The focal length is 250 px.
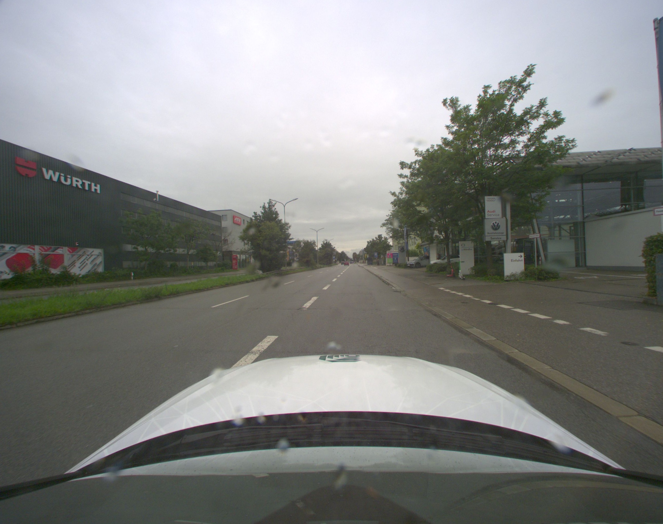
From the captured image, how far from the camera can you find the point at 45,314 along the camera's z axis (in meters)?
6.64

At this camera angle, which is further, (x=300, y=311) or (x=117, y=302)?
(x=117, y=302)

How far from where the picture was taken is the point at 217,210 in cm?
6318

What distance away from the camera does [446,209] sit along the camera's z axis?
2054cm

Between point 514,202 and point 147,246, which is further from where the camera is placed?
point 147,246

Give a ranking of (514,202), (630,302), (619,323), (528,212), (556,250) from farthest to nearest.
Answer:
1. (556,250)
2. (528,212)
3. (514,202)
4. (630,302)
5. (619,323)

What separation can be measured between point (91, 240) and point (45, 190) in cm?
599

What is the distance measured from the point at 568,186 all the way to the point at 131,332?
2975 centimetres

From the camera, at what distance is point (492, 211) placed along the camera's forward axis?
13.6 m

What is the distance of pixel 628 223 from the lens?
48.3 feet

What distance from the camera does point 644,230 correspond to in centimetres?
1388

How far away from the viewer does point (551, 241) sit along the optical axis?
1786 centimetres

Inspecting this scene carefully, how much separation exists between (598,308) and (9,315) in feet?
48.0

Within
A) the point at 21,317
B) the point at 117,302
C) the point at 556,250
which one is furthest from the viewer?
the point at 556,250

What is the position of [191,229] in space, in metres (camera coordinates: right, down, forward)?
(-24.52, -5.25, 42.15)

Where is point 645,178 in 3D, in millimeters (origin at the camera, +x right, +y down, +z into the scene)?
(23818, -6263, 19119)

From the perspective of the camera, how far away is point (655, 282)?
6280mm

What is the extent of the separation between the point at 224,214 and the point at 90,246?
3647 centimetres

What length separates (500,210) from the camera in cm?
1362

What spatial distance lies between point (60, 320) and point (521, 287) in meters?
16.1

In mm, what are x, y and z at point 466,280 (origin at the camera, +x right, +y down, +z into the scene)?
(7962, 1222, 15165)

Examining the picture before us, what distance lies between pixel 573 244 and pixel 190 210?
171 feet

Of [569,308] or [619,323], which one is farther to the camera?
[569,308]
